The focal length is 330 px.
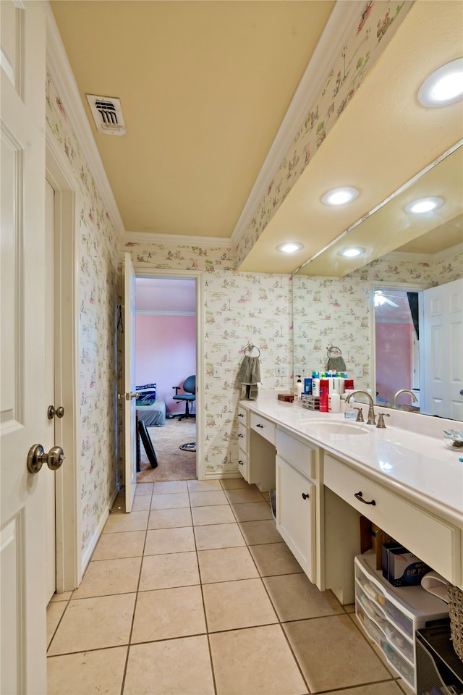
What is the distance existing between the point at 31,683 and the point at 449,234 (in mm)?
2080

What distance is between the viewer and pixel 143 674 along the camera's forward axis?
122 centimetres

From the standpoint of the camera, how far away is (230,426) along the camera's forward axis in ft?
10.7

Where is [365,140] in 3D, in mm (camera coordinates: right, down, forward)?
(549, -845, 1346)

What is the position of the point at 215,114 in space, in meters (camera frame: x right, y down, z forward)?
(-0.08, -1.19, 1.67)

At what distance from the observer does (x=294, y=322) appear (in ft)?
10.9

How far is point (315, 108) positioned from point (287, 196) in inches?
17.0

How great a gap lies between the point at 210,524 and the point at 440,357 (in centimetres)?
185

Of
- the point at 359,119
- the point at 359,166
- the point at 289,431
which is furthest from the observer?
the point at 289,431

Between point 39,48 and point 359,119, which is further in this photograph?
point 359,119

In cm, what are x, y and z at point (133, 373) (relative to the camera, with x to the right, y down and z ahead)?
(-83, 22, 280)

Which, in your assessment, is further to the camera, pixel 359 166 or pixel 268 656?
pixel 359 166

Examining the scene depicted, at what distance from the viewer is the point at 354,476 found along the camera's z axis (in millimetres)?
1233

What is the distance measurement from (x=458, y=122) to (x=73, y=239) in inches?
69.0

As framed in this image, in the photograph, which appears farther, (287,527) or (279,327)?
(279,327)

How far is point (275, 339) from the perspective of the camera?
3336mm

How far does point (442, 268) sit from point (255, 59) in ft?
4.05

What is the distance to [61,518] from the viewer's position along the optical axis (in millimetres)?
1670

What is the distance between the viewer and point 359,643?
1354mm

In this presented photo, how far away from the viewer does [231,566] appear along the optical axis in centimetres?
187

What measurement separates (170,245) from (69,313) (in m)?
1.79

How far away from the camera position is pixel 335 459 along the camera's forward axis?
1.39m

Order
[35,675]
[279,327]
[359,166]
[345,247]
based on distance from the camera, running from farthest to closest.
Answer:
[279,327], [345,247], [359,166], [35,675]
